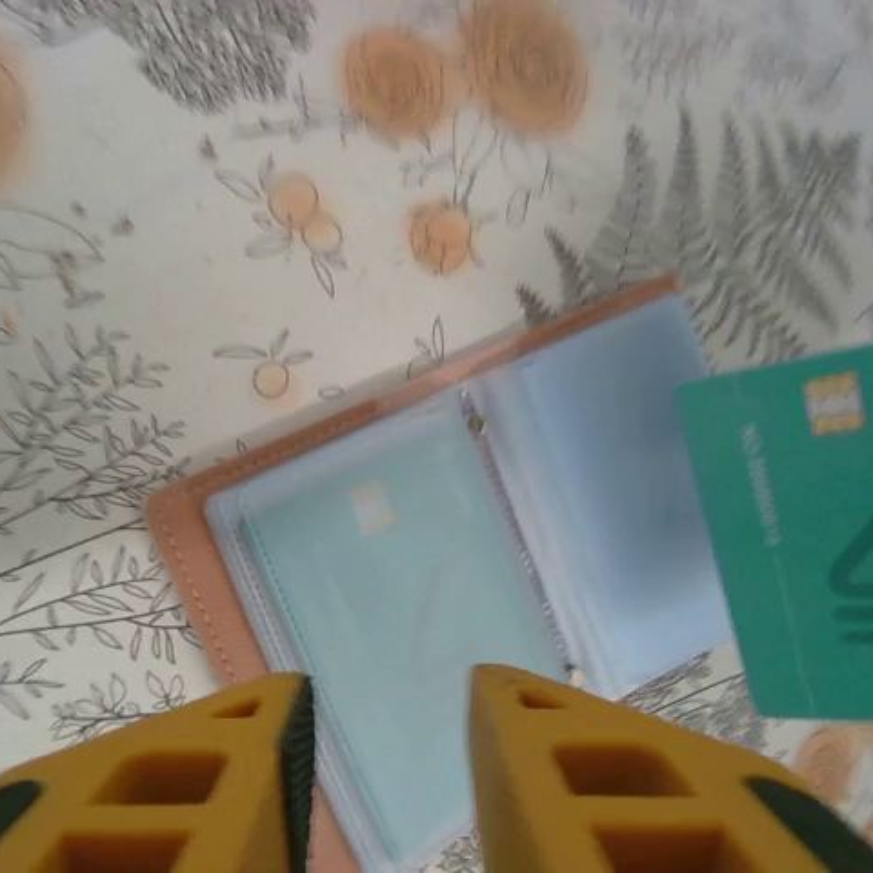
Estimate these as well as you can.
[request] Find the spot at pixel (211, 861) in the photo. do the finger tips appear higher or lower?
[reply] higher
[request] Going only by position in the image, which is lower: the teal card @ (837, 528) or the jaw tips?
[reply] the jaw tips
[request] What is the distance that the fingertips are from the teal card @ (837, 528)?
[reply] roughly 4.0 inches
